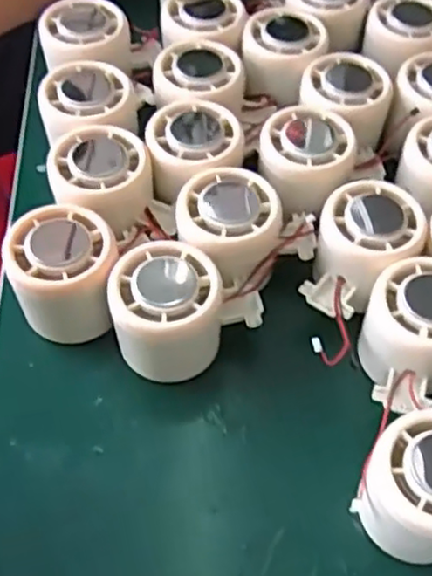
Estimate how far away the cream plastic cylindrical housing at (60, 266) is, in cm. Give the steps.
Endpoints: (60, 205), (60, 344)
Physical size: about 7.3 cm
Size in pixels = 344 - 205 = 139 px
Focal length: about 690 px
Depth = focal length * physical size / size in pixels = 690 * 7.3 / 139 = 36.2 cm
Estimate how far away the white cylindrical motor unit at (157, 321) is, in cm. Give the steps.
Endpoints: (165, 240), (165, 384)
Physical size: about 7.3 cm
Size in pixels = 384 - 240 = 144 px
Depth = focal length * physical size / size in pixels = 690 * 7.3 / 144 = 35.0 cm
